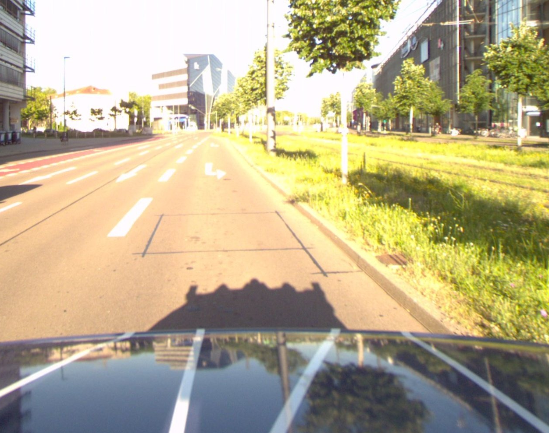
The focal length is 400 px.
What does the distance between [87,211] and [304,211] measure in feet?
14.0

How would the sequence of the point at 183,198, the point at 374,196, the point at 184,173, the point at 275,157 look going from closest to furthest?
the point at 374,196
the point at 183,198
the point at 184,173
the point at 275,157

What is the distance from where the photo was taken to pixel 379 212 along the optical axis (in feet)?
23.7

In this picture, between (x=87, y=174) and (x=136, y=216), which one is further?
(x=87, y=174)

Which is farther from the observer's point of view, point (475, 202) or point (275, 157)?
point (275, 157)

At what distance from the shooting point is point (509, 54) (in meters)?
20.6

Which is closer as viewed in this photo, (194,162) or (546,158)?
(194,162)

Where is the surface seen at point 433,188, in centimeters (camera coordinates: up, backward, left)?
(73, -1032, -360)

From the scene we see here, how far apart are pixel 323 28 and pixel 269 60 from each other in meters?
8.23

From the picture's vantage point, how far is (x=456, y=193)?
9.80 m

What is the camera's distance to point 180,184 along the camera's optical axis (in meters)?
11.3

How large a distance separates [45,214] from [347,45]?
7.00m

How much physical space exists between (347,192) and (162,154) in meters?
16.4

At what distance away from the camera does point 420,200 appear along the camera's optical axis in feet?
31.2

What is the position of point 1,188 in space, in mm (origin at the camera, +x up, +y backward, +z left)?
(711, -10836, 8228)

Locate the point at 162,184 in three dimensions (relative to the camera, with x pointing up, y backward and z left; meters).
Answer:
(0.90, -11.36, 3.34)

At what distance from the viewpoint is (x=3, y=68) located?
99.3 ft

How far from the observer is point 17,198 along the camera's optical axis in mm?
9178

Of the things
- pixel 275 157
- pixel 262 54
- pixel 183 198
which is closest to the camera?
pixel 183 198

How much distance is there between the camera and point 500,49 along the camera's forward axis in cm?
2163

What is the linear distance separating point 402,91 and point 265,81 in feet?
55.7

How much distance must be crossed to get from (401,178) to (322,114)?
55.7 m

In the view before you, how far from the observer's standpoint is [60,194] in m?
9.75
